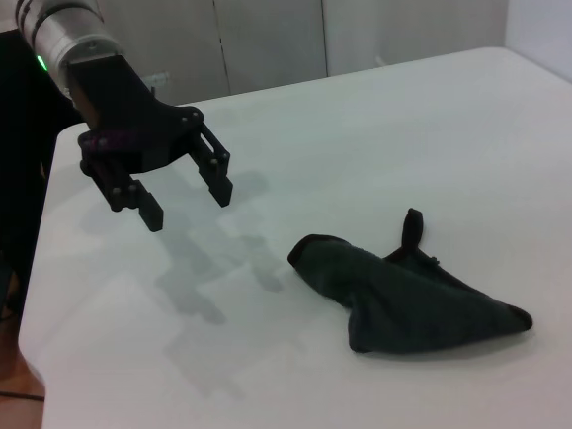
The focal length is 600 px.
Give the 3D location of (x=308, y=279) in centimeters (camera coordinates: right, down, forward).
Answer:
(1.7, 4.8, 44.2)

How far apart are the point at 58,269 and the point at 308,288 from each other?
0.206m

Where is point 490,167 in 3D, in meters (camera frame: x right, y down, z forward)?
(0.192, -0.044, 0.566)

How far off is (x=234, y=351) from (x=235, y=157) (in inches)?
10.47

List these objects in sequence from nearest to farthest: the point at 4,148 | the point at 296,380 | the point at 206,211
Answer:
the point at 296,380 → the point at 206,211 → the point at 4,148

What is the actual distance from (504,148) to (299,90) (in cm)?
26.6

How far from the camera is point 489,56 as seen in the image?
0.792 m

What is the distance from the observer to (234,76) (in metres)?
1.669

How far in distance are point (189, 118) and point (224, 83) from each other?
4.349ft

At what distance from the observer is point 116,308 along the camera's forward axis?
1.460ft

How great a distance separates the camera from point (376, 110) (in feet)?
2.251

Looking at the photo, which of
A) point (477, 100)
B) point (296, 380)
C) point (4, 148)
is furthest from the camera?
point (4, 148)

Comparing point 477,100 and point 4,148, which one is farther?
point 4,148

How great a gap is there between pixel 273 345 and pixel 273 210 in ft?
0.528

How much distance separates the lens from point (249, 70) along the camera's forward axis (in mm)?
1667

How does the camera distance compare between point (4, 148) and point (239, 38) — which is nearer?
point (4, 148)

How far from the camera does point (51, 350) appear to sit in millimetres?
415

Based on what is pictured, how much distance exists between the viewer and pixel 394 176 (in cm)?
56.7

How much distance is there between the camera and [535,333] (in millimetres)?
395

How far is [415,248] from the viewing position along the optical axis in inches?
18.31

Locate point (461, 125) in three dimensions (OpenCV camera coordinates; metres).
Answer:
(0.188, -0.095, 0.641)

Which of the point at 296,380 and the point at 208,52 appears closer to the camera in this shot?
the point at 296,380

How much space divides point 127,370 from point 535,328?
270 millimetres
